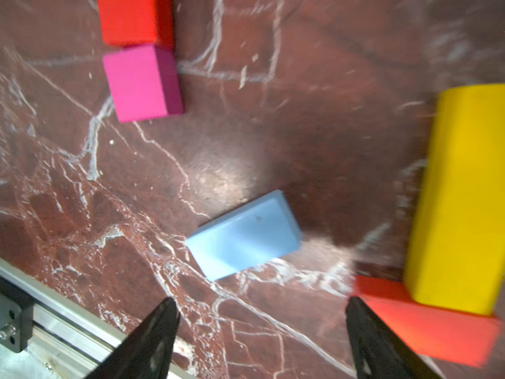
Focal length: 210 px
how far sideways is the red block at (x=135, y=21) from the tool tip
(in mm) That's 57 millimetres left.
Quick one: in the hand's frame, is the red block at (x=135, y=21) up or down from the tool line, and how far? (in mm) I'd say 107 millimetres up.
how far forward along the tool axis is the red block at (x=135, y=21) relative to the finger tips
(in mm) About 53 millimetres.
